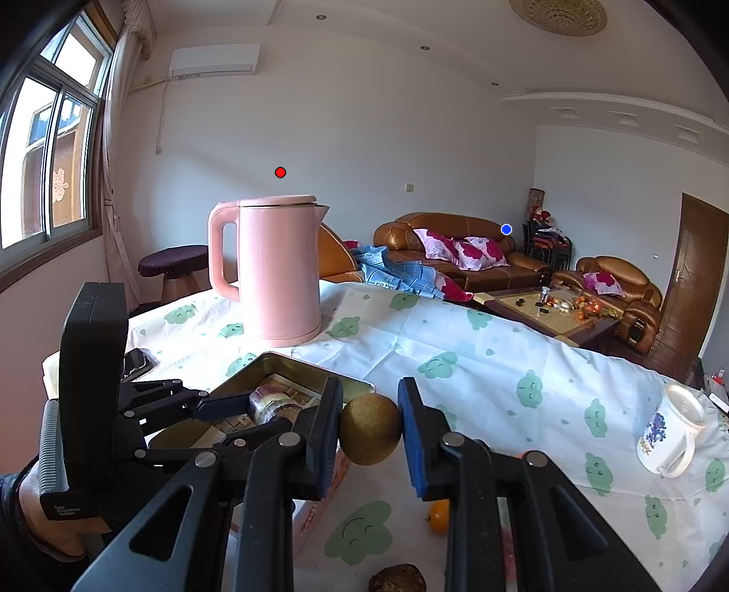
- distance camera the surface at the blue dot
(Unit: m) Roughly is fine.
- 3.7 metres.
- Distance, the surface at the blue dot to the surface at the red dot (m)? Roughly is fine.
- 3.2 metres.
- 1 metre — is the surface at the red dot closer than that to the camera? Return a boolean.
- False
